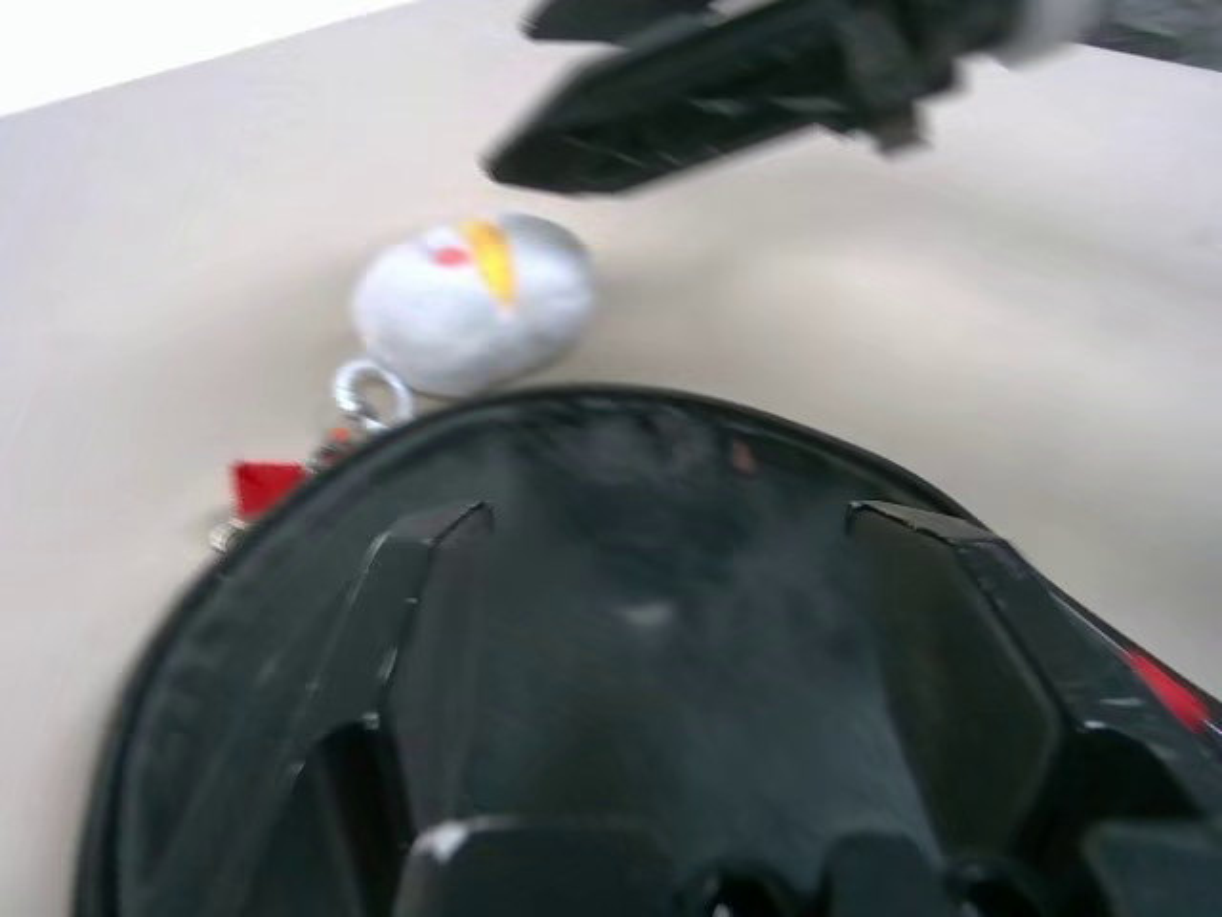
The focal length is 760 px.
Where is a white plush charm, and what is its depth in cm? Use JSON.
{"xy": [464, 306], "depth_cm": 19.2}
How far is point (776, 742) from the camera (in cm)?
14.6
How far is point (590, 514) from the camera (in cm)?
18.2
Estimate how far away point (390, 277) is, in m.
0.194
